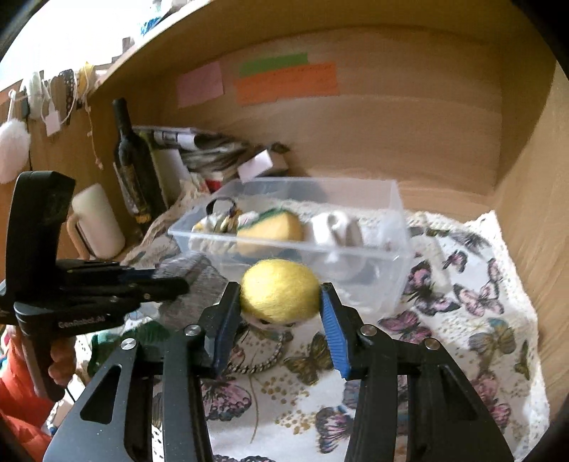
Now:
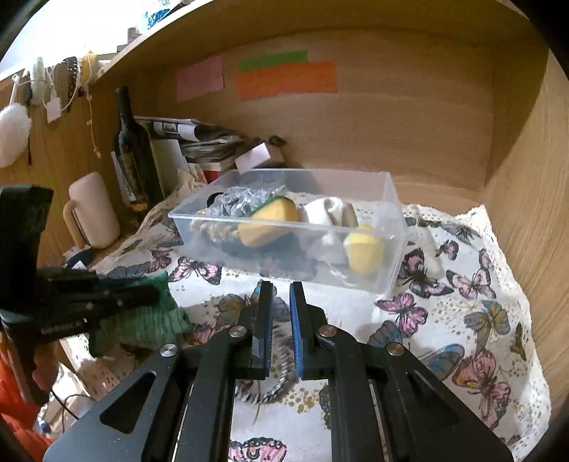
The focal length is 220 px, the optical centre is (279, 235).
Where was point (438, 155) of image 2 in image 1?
[446, 158]
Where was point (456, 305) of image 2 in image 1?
[461, 323]
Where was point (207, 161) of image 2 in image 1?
[208, 171]
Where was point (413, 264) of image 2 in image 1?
[419, 278]
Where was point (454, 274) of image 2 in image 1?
[462, 288]
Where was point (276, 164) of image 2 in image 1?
[279, 171]
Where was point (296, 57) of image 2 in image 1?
[295, 60]
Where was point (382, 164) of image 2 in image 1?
[388, 169]
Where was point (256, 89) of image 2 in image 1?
[257, 94]
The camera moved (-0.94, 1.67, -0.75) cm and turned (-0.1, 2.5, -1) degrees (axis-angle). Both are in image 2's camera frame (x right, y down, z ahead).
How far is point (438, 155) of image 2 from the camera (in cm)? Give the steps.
Same point in image 1: (446, 158)
Lens distortion: too large to triangulate
Depth by eye ~ 30.8 cm
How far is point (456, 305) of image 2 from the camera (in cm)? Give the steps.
Same point in image 1: (461, 323)
Lens distortion: too large to triangulate
Depth by eye ~ 16.1 cm
